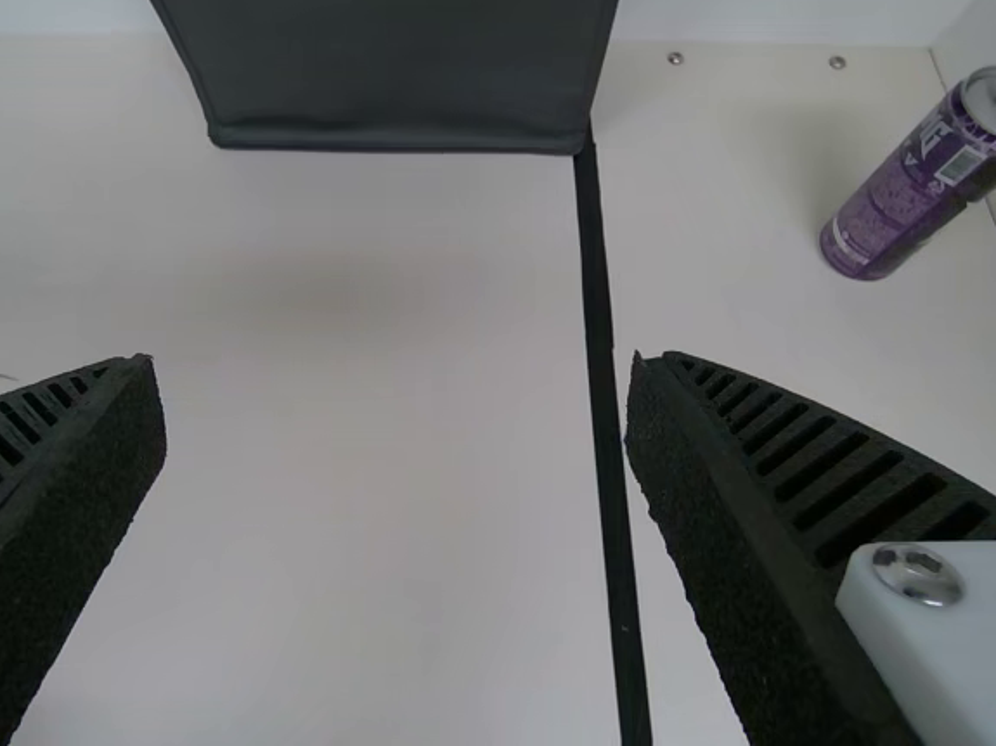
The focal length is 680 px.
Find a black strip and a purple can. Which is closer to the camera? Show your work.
Black strip: at (588, 182), depth: about 52.8 cm
Purple can: at (941, 170), depth: about 38.9 cm
Depths: 38.9 < 52.8
Answer: purple can
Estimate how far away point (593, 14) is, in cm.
43.4
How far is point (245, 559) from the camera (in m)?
0.41
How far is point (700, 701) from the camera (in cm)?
38.0
